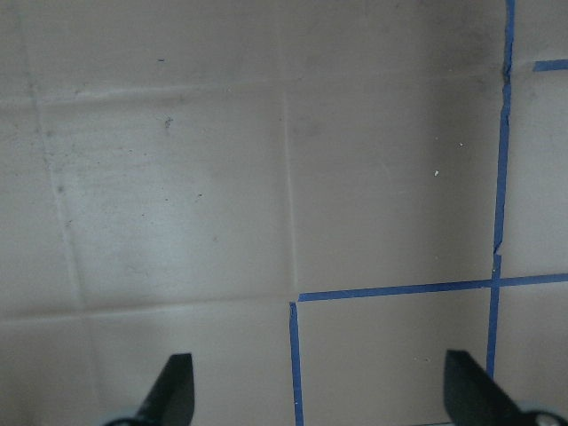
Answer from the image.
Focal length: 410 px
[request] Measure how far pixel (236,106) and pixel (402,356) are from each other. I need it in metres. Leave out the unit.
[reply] 0.351
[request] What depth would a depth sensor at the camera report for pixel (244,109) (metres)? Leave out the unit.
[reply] 0.423
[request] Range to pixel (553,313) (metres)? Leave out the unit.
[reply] 0.491
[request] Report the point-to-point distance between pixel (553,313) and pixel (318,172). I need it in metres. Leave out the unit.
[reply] 0.333
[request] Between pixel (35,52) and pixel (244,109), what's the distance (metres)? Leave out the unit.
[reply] 0.211
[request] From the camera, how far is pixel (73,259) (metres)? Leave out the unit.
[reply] 0.456
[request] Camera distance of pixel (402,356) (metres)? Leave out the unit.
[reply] 0.500
